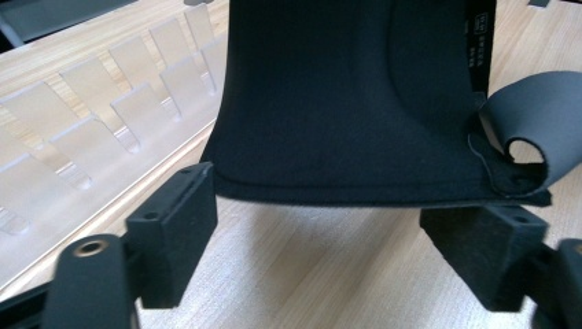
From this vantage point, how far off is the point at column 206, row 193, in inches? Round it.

Estimated at 3 in.

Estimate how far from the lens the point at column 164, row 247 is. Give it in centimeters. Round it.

6 cm from the camera.

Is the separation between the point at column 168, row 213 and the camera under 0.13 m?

Yes

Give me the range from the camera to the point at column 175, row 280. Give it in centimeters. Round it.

Approximately 7 cm.

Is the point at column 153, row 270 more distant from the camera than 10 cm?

No

